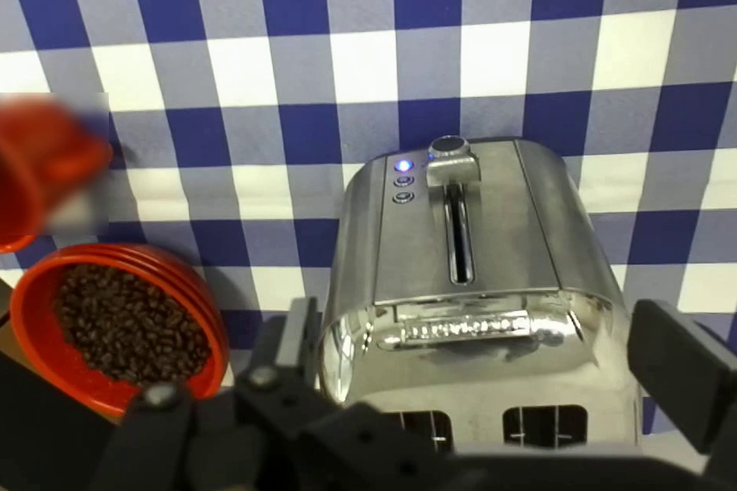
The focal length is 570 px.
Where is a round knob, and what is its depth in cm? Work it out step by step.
Position in the image: (447, 146)
Edge pixels: (428, 148), (468, 143)
Apparent size = √((468 - 428)² + (148 - 143)²) = 40 px
Real size ≈ 2.3 cm
Distance from the camera = focal length × real size / apparent size = 570 × 2.3 / 40 = 32.8 cm
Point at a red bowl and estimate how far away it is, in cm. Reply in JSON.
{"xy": [105, 395], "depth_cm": 47.5}
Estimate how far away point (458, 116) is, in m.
0.376
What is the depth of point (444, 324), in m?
0.250
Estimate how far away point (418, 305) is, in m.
0.255
